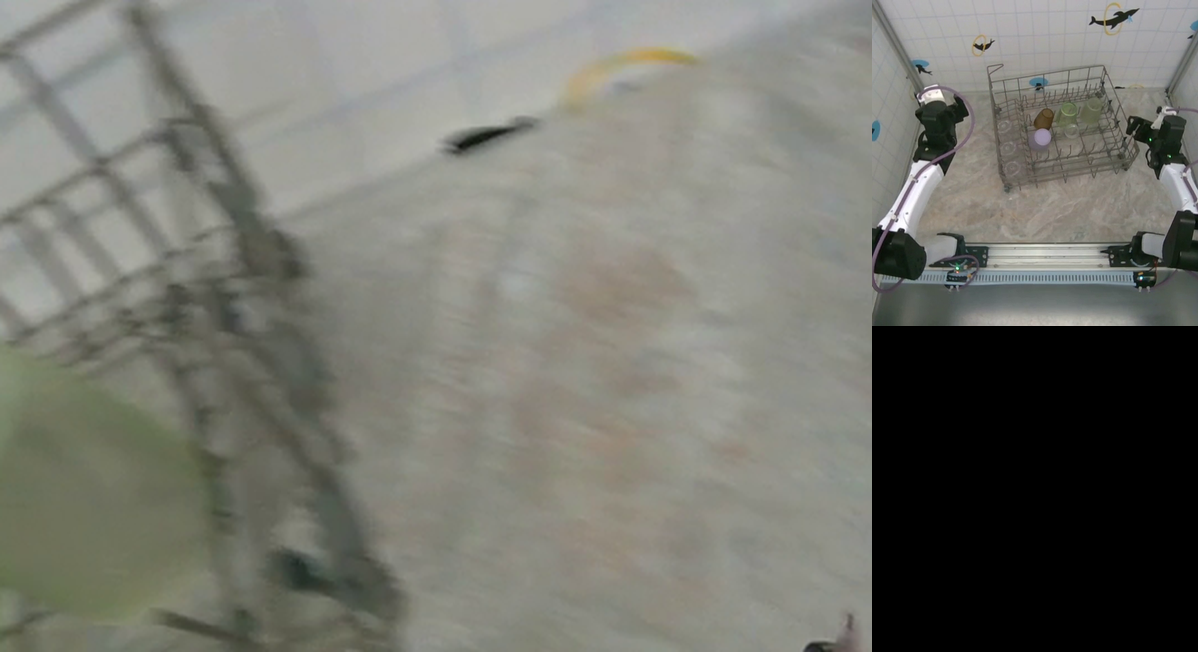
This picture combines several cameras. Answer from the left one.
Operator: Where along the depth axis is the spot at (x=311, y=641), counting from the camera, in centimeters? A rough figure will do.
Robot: About 32 centimeters.
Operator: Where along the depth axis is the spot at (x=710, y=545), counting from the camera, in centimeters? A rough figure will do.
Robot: About 30 centimeters.
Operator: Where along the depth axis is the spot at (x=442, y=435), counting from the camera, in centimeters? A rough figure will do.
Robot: About 36 centimeters.
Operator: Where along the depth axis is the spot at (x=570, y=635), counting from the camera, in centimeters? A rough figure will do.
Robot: About 30 centimeters.
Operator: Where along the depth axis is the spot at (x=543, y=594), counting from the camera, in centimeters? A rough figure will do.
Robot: About 31 centimeters.
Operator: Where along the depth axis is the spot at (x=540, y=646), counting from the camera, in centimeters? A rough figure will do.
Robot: About 30 centimeters.
